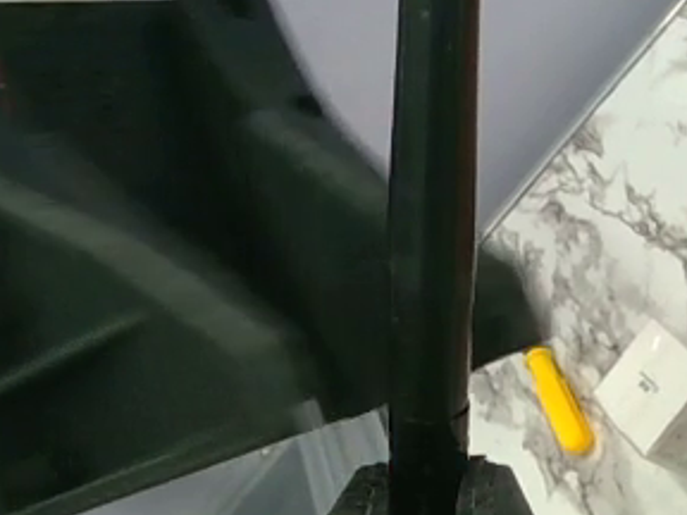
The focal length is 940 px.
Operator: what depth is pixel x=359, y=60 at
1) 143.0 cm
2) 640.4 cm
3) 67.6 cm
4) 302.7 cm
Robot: 3
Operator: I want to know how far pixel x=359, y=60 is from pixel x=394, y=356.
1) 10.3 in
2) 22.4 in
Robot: 2
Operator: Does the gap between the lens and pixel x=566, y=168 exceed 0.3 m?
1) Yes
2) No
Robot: 1
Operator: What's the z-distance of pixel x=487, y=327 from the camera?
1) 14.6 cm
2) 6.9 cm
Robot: 1
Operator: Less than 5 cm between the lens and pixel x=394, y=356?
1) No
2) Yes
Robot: 1
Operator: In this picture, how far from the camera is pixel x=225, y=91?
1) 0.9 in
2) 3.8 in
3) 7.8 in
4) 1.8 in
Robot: 3
